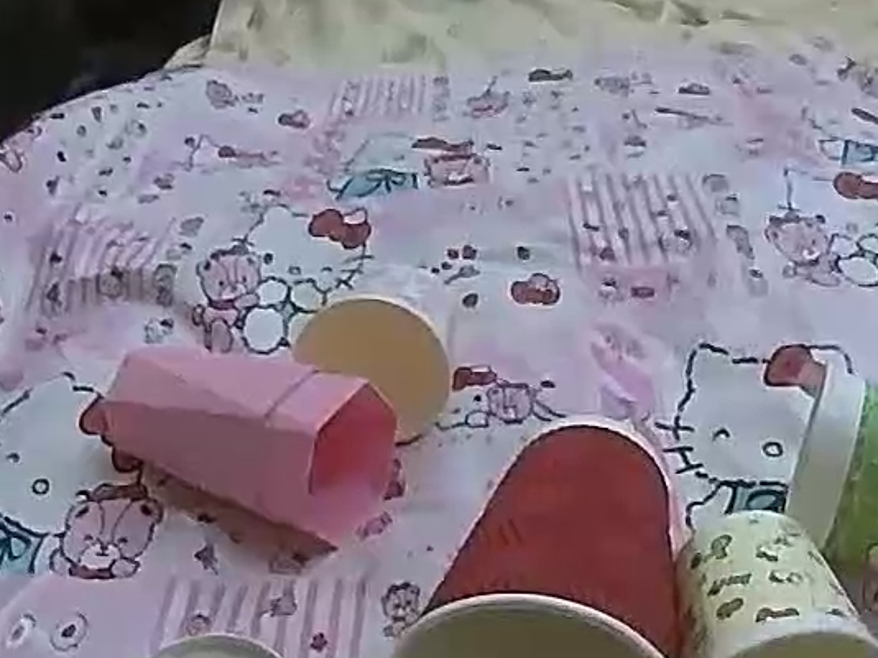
which direction does the pink carton located at (290, 441) have to move sideways to be centered in the pic?
right

Quick check: is the pink carton located at (290, 441) too wide for fingers that open to 1 in? Answer yes or no.
Yes

